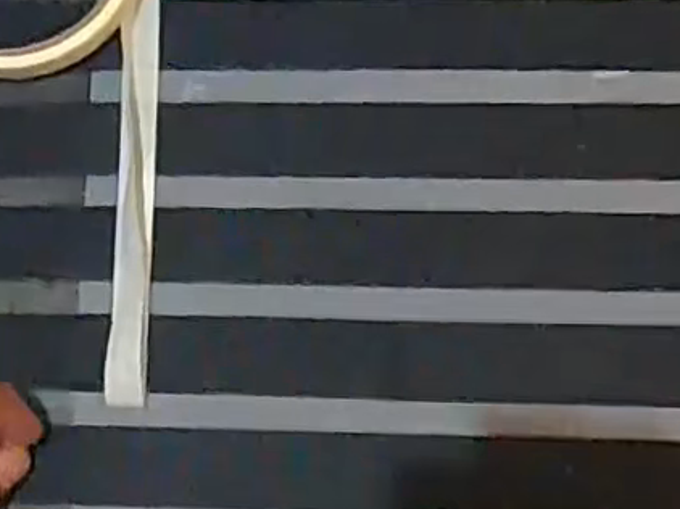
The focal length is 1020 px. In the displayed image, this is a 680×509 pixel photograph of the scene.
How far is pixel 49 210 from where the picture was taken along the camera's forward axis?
1.089 feet

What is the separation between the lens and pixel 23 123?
1.098ft

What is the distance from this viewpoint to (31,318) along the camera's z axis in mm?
325

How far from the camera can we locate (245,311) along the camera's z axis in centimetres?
36.0

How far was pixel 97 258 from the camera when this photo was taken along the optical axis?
32.9 centimetres

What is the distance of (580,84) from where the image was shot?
353 mm

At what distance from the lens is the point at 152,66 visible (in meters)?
0.340

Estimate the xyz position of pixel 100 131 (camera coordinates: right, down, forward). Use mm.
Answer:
(-81, -41, 335)

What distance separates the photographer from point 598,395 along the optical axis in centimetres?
36.3

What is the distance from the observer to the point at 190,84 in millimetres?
337
